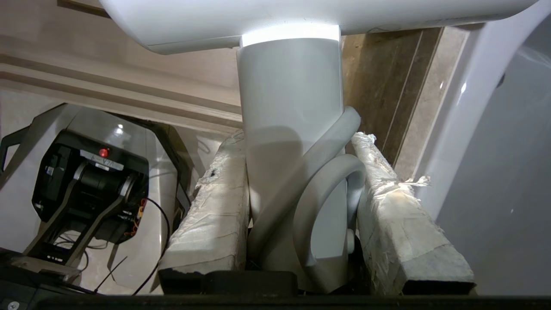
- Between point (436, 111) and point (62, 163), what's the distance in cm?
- My estimate is 100.0 centimeters.
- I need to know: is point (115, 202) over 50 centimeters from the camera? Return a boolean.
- true
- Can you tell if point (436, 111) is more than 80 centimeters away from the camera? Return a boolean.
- false
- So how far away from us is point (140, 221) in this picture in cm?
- 87.1 centimeters from the camera.
